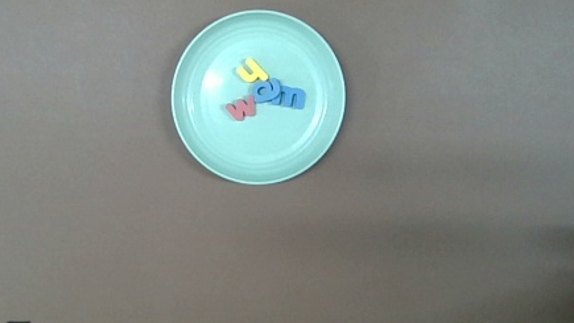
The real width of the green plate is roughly 7.8 inches.
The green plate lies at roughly 24.1 inches from the camera.
